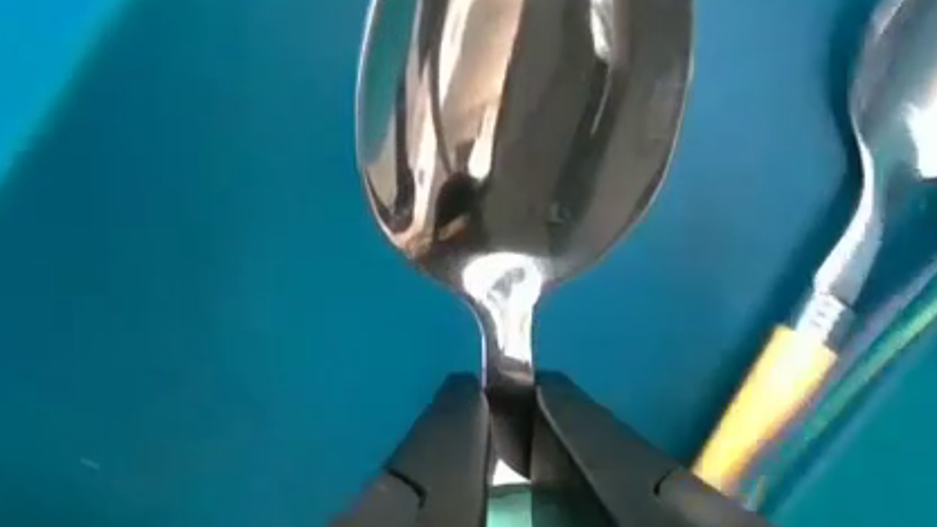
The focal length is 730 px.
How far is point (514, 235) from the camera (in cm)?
9.5
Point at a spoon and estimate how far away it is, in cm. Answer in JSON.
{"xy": [525, 64], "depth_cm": 9.1}
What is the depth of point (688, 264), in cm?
14.4
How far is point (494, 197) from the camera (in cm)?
9.3
